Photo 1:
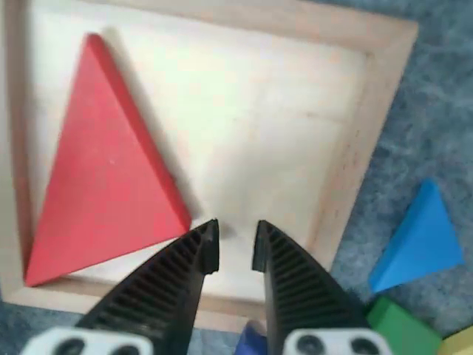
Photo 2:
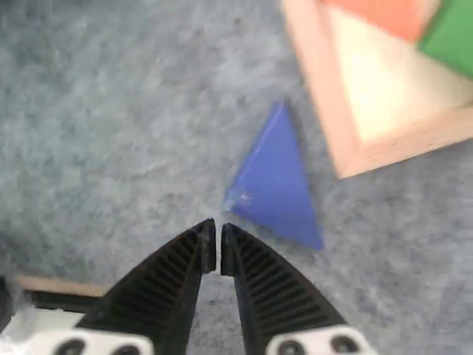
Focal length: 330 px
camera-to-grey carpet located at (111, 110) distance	12.6 centimetres
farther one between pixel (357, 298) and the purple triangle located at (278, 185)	Pixel (357, 298)
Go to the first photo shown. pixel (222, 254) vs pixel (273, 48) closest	Pixel (273, 48)
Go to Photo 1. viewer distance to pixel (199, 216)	13.0 centimetres
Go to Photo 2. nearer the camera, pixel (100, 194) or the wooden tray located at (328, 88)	The wooden tray located at (328, 88)
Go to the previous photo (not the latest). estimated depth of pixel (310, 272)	9.5 centimetres
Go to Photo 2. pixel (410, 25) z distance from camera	11.1 centimetres
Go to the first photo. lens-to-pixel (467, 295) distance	14.1 centimetres
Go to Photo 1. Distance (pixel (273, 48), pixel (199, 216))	6.6 centimetres
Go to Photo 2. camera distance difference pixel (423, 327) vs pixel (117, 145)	4.1 centimetres
